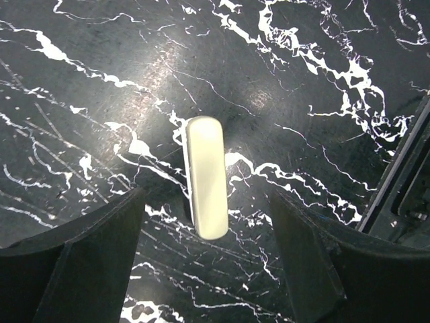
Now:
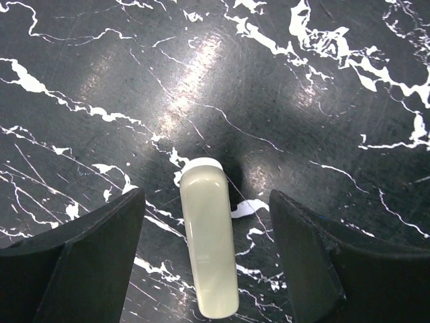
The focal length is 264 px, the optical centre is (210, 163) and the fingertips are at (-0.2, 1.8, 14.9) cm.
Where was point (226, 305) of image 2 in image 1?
[218, 228]
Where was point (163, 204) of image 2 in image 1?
[164, 156]
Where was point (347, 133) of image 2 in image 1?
[299, 104]
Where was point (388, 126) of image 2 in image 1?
[326, 100]
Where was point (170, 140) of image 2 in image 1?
[170, 104]
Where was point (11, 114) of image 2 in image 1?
[33, 77]
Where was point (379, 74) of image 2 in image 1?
[319, 62]
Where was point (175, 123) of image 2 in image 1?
[174, 91]
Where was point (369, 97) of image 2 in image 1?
[313, 78]
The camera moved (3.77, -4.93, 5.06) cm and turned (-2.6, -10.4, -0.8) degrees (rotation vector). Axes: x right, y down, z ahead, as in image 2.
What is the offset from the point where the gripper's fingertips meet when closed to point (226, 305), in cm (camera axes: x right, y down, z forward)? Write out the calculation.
Same point in image 1: (218, 228)
Lens distortion: small
Without the rotation = (218, 228) rotated by (2.6, 10.4, 0.8) degrees = (266, 217)
Shift in y = 217 − 305 = -88 px
Pixels from centre = 217 − 163 = 54 px
Depth = (focal length × move down − pixels from centre × move ahead) ÷ shift = (264 × (-4.93) − 54 × 5.06) ÷ (-88) = (-1301.52 − 273.24) ÷ (-88) = -1574.76 ÷ (-88) = 17.9 cm
Right of the camera = (x − centre x) × depth ÷ focal length = (226 − 210) × 17.9 ÷ 264 = 1.1 cm
Down from the camera = (y − centre y) × depth ÷ focal length = (305 − 163) × 17.9 ÷ 264 = 9.6 cm
Offset = (right, down, depth) − fingertips = (1.1, 9.6, 17.9) − (-0.2, 1.8, 14.9) = (1.3, 7.8, 3.0) cm
If I closed now, would that point be between the fingertips? no
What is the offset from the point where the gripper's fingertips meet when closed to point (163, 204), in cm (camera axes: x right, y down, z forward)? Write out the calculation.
Same point in image 1: (164, 156)
Lens distortion: small
Without the rotation = (164, 156) rotated by (2.6, 10.4, 0.8) degrees = (213, 144)
Shift in y = 144 − 204 = -60 px
Pixels from centre = 144 − 163 = -19 px
Depth = (focal length × move down − pixels from centre × move ahead) ÷ shift = (264 × (-4.93) − (-19) × 5.06) ÷ (-60) = (-1301.52 − (-96.14)) ÷ (-60) = -1205.38 ÷ (-60) = 20.1 cm
Right of the camera = (x − centre x) × depth ÷ focal length = (163 − 210) × 20.1 ÷ 264 = -3.6 cm
Down from the camera = (y − centre y) × depth ÷ focal length = (204 − 163) × 20.1 ÷ 264 = 3.1 cm
Offset = (right, down, depth) − fingertips = (-3.6, 3.1, 20.1) − (-0.2, 1.8, 14.9) = (-3.4, 1.3, 5.2) cm
If I closed now, would that point be between the fingertips? no
